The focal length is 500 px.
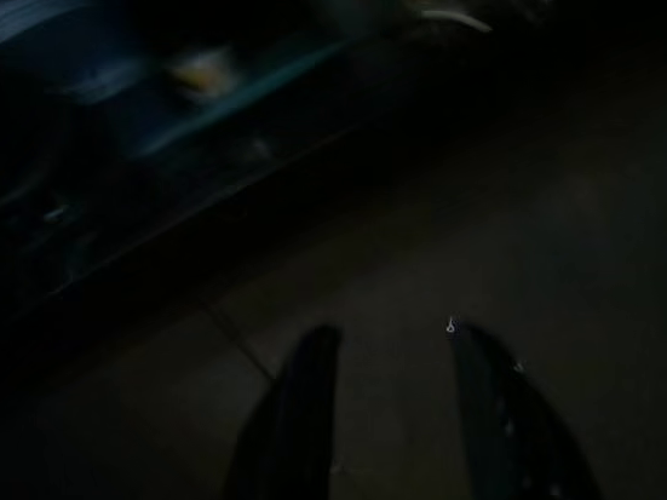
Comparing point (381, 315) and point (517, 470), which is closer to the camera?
point (517, 470)

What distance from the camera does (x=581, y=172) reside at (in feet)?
1.15

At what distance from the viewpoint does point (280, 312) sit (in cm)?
39.3

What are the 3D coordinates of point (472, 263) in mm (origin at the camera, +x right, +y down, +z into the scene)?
(110, 11, 379)

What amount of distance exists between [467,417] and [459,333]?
1.9cm

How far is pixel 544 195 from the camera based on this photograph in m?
0.36

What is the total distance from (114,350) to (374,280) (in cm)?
21.7

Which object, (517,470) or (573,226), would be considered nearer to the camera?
(517,470)

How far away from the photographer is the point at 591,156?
13.61 inches

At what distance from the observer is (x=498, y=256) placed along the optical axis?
1.239 feet

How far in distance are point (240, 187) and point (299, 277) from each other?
84mm

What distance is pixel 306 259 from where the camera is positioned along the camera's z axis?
0.37 m

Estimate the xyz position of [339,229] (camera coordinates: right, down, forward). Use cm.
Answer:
(0.5, -1.5, 36.3)

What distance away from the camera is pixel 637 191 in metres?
0.36

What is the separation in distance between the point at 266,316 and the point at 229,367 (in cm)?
5.9

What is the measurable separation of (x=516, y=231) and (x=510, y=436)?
319 millimetres

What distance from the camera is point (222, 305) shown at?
1.274 ft

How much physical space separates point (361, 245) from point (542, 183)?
142mm

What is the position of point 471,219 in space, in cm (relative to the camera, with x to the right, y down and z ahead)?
(10.4, -2.3, 36.3)

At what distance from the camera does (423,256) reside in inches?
14.74
